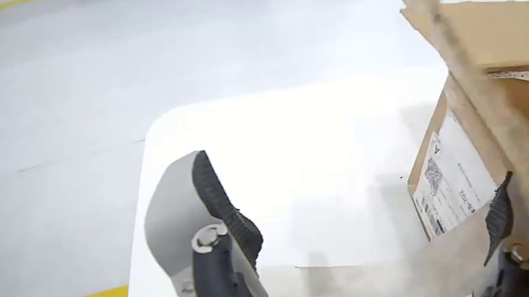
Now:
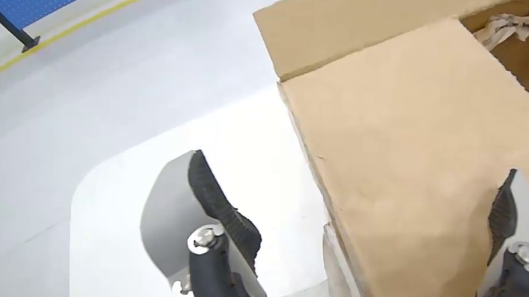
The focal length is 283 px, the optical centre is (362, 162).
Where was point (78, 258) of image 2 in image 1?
[151, 188]
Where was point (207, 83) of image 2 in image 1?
[243, 64]
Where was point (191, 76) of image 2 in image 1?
[228, 53]
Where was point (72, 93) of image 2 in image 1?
[106, 39]
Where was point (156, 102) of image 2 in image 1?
[189, 69]
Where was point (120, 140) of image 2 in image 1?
[144, 96]
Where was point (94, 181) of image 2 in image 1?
[175, 120]
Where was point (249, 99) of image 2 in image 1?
[334, 84]
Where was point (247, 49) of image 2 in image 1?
[288, 42]
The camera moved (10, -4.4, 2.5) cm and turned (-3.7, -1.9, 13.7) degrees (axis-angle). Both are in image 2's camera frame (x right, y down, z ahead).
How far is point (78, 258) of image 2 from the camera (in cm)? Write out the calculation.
Match in image 1: (151, 188)
Lens distortion: too large to triangulate
Depth by eye: about 28.8 cm
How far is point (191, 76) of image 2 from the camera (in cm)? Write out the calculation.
Match in image 1: (228, 53)
Lens distortion: too large to triangulate
Depth by eye: about 142.6 cm
